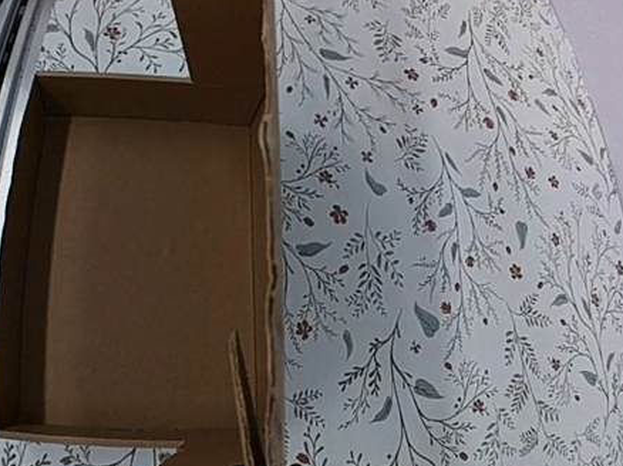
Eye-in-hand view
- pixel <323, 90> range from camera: 18.0 inches
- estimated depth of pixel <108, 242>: 13.5 inches
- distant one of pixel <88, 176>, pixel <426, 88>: Pixel <426, 88>
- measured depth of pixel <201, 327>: 13.7 inches
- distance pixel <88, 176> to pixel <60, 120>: 2.3 inches
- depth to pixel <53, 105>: 13.4 inches
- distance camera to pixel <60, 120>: 14.0 inches
